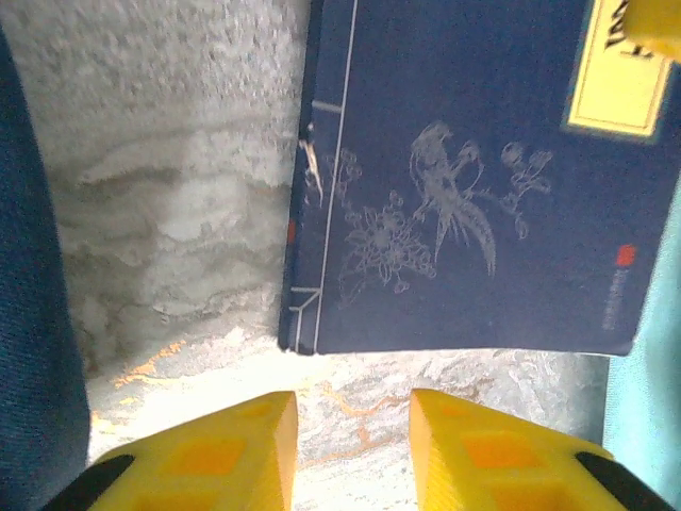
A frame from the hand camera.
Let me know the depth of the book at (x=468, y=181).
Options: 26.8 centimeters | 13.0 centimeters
13.0 centimeters
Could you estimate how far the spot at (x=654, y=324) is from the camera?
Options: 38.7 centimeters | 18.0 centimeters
18.0 centimeters
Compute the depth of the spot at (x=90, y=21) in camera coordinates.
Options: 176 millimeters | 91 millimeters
91 millimeters
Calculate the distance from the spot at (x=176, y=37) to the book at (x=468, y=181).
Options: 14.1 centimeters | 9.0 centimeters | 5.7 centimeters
9.0 centimeters
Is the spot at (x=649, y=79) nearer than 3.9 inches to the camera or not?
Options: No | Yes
No
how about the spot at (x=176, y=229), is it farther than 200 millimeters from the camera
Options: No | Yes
No
